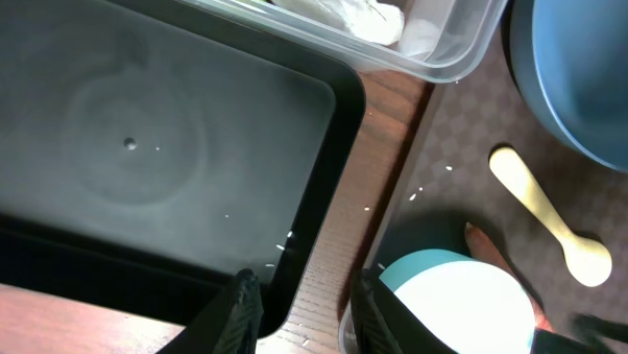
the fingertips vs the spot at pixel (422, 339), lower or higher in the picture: Higher.
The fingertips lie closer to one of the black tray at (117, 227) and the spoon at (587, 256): the black tray.
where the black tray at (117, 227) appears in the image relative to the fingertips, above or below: Above.
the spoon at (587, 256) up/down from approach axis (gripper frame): Down by 115 mm.
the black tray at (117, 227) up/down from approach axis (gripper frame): Down by 71 mm.
